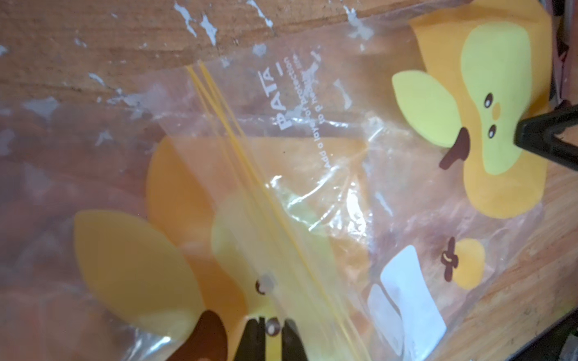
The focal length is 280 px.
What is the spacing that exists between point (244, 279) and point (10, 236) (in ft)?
0.262

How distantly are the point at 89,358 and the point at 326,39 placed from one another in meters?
0.157

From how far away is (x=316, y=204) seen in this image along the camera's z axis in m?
0.129

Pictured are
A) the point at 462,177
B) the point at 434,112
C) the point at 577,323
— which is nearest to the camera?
the point at 434,112

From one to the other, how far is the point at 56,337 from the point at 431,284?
0.618 feet

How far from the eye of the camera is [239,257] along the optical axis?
0.110 metres

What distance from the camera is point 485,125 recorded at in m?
0.156

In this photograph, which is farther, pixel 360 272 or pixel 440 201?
pixel 440 201

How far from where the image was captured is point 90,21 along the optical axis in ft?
0.294

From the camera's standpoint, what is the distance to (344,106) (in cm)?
13.5

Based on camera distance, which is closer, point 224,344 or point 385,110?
point 224,344

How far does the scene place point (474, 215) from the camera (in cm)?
18.6

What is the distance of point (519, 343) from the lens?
9.44 inches

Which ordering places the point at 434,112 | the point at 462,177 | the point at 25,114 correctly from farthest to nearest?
the point at 462,177 → the point at 434,112 → the point at 25,114

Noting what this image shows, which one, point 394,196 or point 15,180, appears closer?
point 15,180

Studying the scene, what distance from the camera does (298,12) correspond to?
0.124 m

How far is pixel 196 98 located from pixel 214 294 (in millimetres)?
70

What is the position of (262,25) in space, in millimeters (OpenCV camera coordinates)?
(-12, -62, 117)

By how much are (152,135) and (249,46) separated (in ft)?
0.172

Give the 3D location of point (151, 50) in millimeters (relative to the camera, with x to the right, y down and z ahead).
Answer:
(-51, -45, 99)

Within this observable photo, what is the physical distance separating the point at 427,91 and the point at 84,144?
0.479ft

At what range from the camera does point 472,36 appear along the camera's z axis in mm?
138

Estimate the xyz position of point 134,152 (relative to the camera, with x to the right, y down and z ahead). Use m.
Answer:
(-0.058, -0.010, 0.099)
